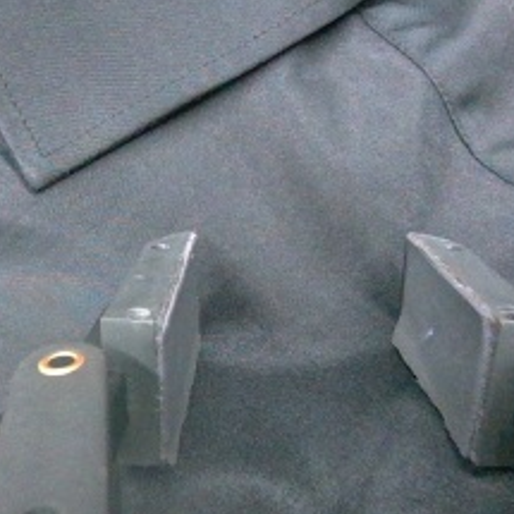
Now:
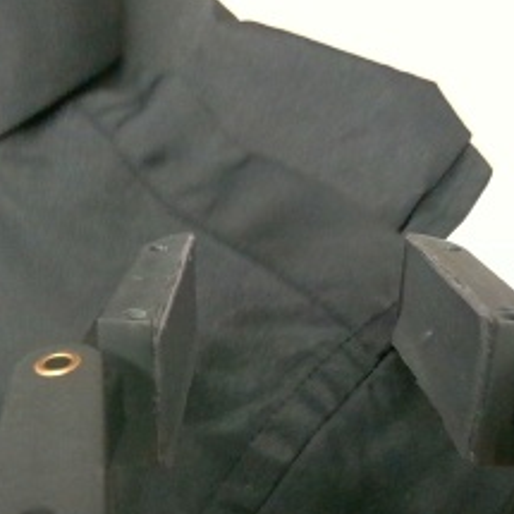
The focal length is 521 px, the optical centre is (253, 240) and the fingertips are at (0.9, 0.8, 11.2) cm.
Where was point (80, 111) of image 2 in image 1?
[368, 28]
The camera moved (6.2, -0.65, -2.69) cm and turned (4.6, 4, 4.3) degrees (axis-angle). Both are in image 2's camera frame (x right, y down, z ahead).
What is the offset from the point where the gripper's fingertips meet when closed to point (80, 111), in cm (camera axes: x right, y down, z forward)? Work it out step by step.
Same point in image 1: (368, 28)
Lens distortion: small
Corrected for the turn = (368, 28) rotated by (-4.6, -4, -4.3) degrees = (314, 71)
Parallax in x = 314 - 80 = 234 px
Pixels from centre = 314 - 253 = 61 px
Depth = (focal length × move right - pixels from centre × move ahead) / parallax = (521 × 6.2 - 61 × (-2.69)) / 234 = (3230.2 - (-164.09)) / 234 = 3394.29 / 234 = 14.5 cm
Right of the camera = (x - centre x) × depth / focal length = (80 - 253) × 14.5 / 521 = -4.8 cm
Down from the camera = (y - centre y) × depth / focal length = (111 - 240) × 14.5 / 521 = -3.6 cm
Offset = (right, down, depth) - fingertips = (-4.8, -3.6, 14.5) - (0.9, 0.8, 11.2) = (-5.7, -4.4, 3.3) cm
Between the fingers? no
